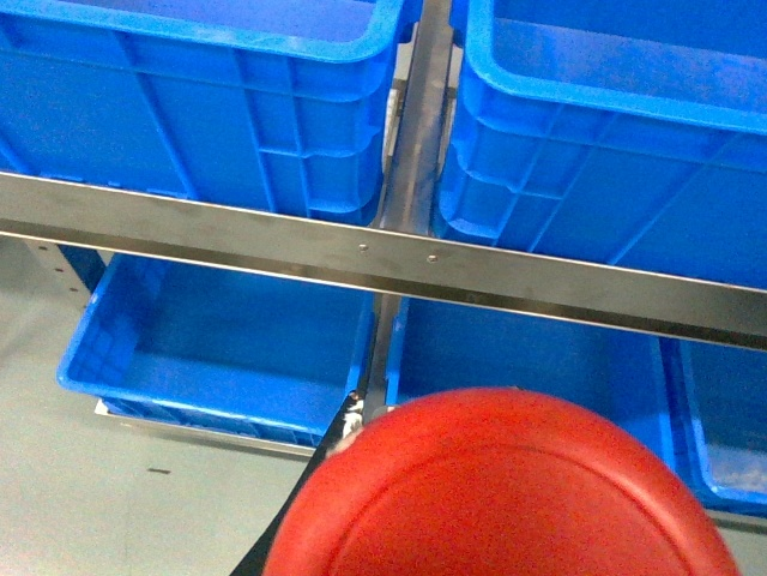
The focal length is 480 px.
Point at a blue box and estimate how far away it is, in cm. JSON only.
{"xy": [152, 351], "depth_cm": 85.9}
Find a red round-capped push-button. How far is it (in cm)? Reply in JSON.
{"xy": [470, 483], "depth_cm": 8.3}
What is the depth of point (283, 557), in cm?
8.2
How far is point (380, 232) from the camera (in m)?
0.373
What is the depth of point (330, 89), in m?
0.272
